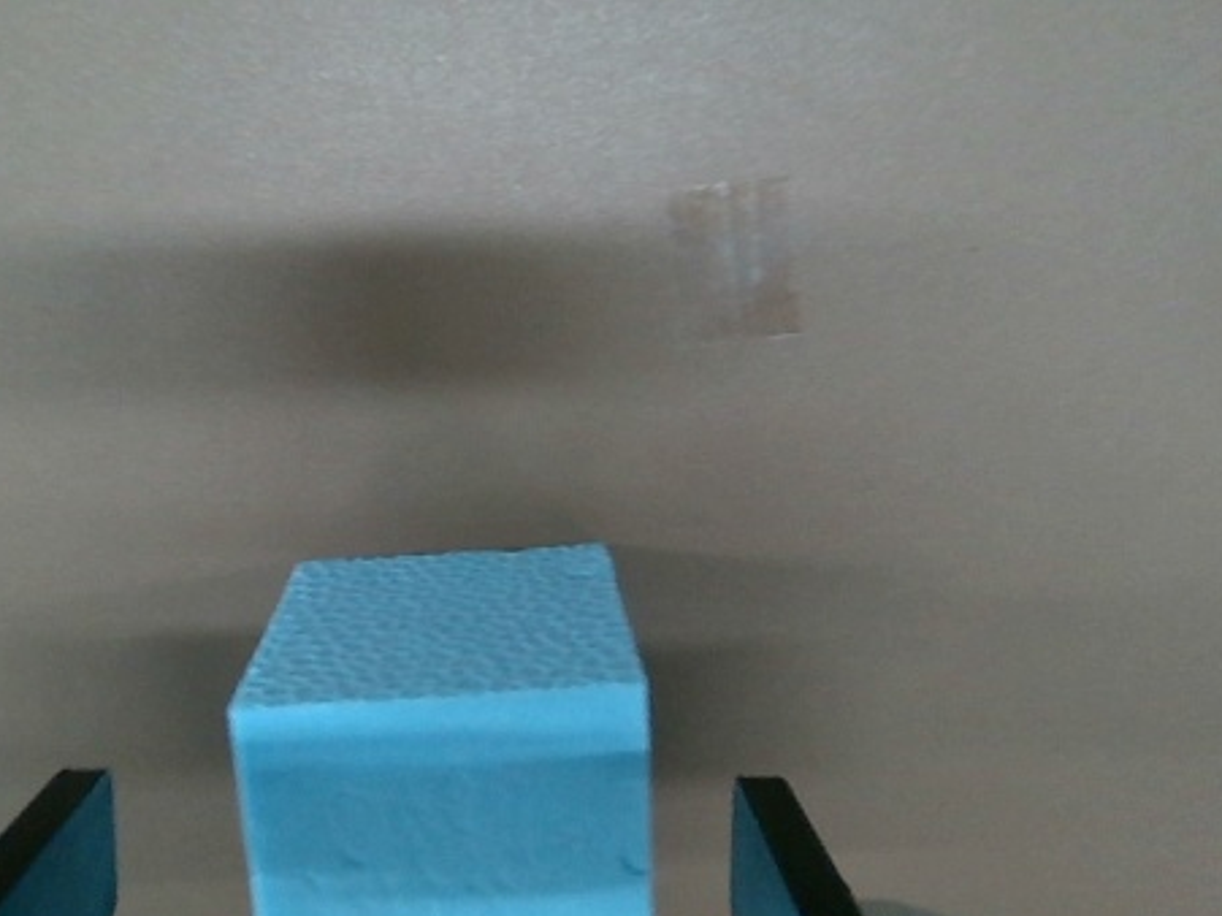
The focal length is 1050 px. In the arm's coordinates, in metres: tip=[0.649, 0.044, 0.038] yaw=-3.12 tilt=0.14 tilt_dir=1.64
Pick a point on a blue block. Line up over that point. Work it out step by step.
Blue block: pixel (445, 808)
Spot straight below the gripper: (427, 796)
Gap right in the image ~ 0.004 m
Gap up in the image ~ 0.010 m
Image right, in the arm's axes = (cos(yaw), sin(yaw)) = (cos(-3.12), sin(-3.12)) = (-1.000, -0.022)
Image up, in the arm's axes = (-sin(yaw), cos(yaw)) = (0.022, -1.000)
Move = gap right * image right + gap up * image up = 0.004 * (-1.000, -0.022) + 0.010 * (0.022, -1.000) = (-0.004, -0.010) m
Target = tip + move = (0.649, 0.044) + (-0.004, -0.010) = (0.645, 0.034) m
Length of the move = sqrt((-0.004)**2 + (-0.010)**2) = 0.011 m
Lined up before the move (within 0.02 m)? 0.011 < 0.02, so yes
